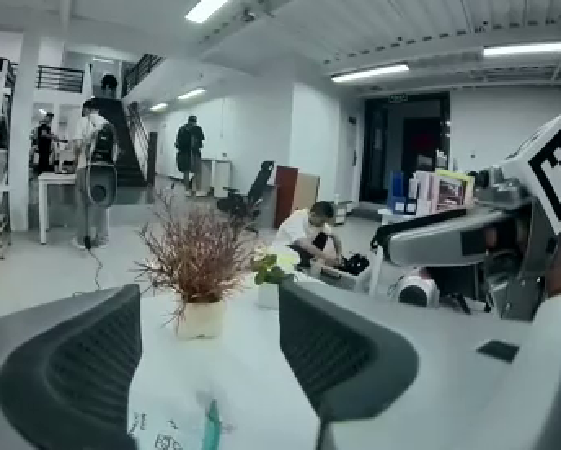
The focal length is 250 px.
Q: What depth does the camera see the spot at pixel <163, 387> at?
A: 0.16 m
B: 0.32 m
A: B
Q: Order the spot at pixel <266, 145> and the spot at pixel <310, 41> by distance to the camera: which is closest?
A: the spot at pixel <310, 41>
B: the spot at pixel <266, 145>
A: A
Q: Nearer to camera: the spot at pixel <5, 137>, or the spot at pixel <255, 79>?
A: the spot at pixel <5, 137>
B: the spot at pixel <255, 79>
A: A
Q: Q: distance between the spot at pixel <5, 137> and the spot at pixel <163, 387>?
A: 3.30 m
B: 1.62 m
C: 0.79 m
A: A
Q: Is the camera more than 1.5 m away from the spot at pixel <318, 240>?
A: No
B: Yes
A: B
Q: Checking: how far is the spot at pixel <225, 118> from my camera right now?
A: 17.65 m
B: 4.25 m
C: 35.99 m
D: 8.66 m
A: B
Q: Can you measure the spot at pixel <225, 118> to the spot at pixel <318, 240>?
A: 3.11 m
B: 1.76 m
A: A
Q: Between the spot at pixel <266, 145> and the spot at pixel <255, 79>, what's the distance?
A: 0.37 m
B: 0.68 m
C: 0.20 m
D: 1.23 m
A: D
